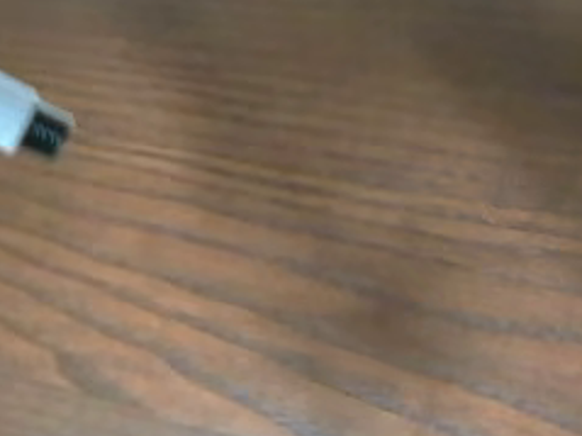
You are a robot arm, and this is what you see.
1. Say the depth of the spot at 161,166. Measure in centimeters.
28.8
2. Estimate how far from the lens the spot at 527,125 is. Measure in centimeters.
25.6
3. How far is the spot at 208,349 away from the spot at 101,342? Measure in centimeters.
4.2
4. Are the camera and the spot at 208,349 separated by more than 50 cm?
no
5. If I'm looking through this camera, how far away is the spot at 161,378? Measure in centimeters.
26.9
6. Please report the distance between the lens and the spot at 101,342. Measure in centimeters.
27.9
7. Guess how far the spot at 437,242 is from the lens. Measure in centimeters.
25.4
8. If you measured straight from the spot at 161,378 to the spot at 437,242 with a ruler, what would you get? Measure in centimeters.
10.4
